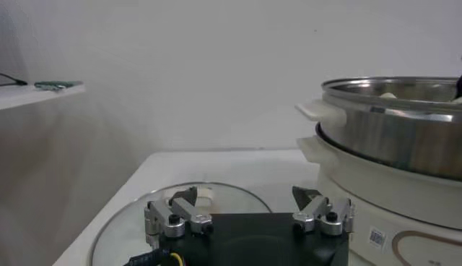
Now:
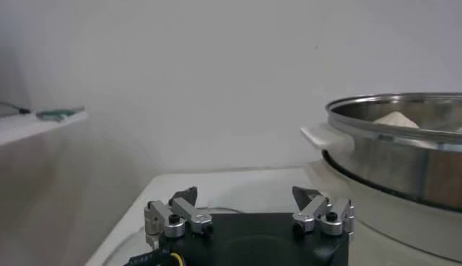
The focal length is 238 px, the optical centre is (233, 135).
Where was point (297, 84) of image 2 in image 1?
[295, 66]
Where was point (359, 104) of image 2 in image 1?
[354, 85]
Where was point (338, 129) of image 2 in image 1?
[333, 103]
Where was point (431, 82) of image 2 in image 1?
[426, 69]
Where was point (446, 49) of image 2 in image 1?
[443, 37]
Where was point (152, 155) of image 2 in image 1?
[149, 132]
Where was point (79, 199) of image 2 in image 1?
[76, 174]
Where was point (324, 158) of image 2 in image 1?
[317, 134]
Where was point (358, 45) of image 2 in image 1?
[357, 29]
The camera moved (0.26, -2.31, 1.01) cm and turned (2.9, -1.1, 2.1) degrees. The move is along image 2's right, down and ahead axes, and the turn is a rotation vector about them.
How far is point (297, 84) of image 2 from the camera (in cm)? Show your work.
Match in image 1: (295, 66)
Lens distortion: small
Without the rotation = (295, 66) rotated by (-2.9, 1.1, -2.1) degrees = (297, 76)
Parallax in y = 76 - 84 = -8 px, too small to triangulate
Depth by eye ≈ 62.2 cm
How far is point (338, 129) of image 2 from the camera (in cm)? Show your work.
Match in image 1: (333, 103)
Lens distortion: small
Without the rotation = (333, 103) rotated by (-2.9, 1.1, -2.1) degrees = (337, 111)
Parallax in y = 111 - 129 = -18 px
Pixels from centre = 111 - 135 = -24 px
Depth = (focal length * move down - pixels from centre * move ahead) / parallax = (238 * (-2.31) - (-24) * 1.01) / (-18) = (-549.78 - (-24.24)) / (-18) = -525.54 / (-18) = 29.2 cm
